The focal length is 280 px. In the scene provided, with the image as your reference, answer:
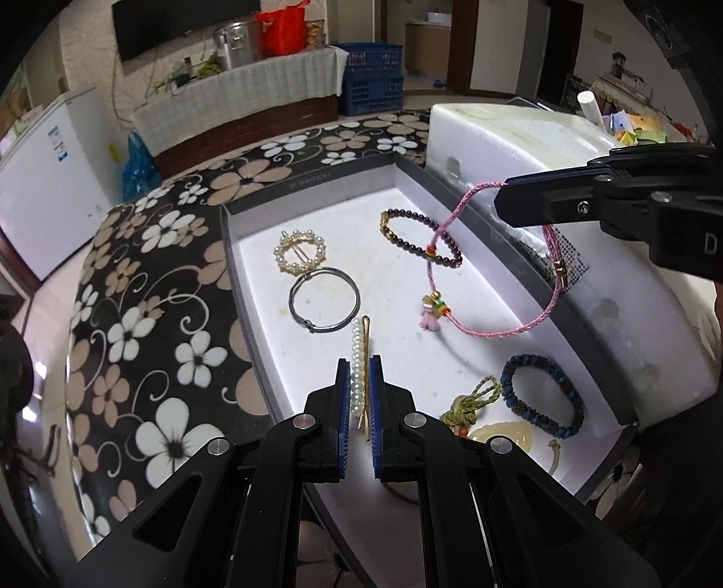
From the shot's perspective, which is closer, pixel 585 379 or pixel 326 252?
pixel 585 379

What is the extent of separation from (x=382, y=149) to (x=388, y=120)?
0.118 metres

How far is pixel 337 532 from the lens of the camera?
0.087m

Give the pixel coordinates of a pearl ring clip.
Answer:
(299, 251)

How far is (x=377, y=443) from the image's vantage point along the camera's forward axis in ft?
0.239

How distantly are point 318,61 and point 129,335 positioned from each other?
1.568 meters

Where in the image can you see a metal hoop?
[324, 300]

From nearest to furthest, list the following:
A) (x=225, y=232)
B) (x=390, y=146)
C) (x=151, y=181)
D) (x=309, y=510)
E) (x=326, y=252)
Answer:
(x=309, y=510) → (x=225, y=232) → (x=326, y=252) → (x=390, y=146) → (x=151, y=181)

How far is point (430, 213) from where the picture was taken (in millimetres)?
228

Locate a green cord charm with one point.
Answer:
(475, 398)

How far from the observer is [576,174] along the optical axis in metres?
0.070

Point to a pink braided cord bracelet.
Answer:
(511, 334)

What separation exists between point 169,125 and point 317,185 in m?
1.455

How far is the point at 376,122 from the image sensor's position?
38.0 cm

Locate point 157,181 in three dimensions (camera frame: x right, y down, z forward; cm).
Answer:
(-113.7, -65.9, 114.0)

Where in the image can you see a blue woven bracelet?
(542, 396)

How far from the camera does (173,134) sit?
1.025 m

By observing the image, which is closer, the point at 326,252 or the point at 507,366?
the point at 507,366

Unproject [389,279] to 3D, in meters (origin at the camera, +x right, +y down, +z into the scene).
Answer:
(0.019, -0.014, 0.194)

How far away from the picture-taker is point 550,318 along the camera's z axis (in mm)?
148

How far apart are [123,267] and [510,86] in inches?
136.59

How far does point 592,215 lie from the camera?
2.61 inches

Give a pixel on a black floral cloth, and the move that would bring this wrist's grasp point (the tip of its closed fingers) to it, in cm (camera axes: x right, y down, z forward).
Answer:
(149, 326), offset (-17.4, -1.3, 4.9)
